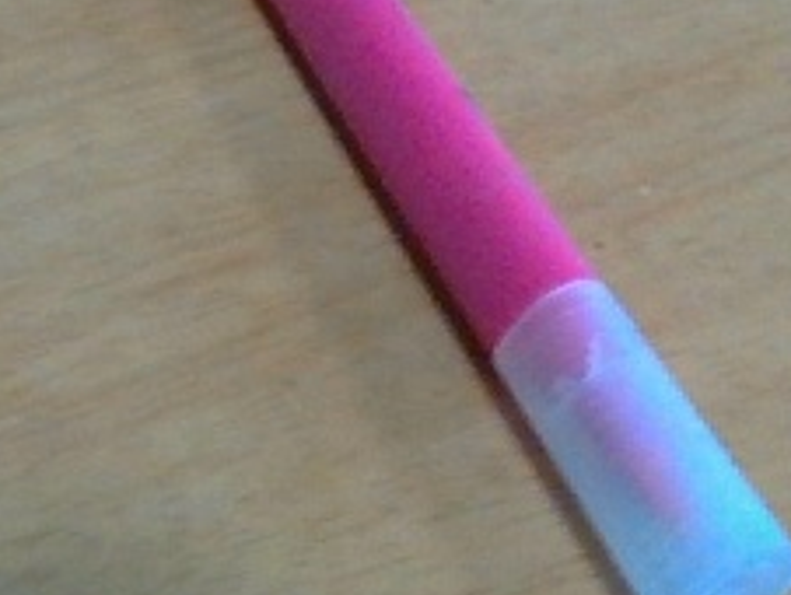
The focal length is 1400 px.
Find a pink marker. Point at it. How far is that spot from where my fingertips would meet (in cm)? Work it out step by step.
Where the fingertips would meet: pixel (391, 453), depth ≈ 10.2 cm
Pink marker: pixel (694, 540), depth ≈ 13.3 cm
Ahead = object depth - fingertip depth = 13.3 - 10.2 = 3.1 cm
Right of the fingertips ≈ 3.2 cm
Down from the fingertips ≈ 1.5 cm
Distance = √(ahead² + right² + down²) = √(3.1² + 3.2² + 1.5²) = 4.7 cm
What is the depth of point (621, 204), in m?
0.181
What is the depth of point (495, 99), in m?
0.195
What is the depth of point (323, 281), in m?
0.171
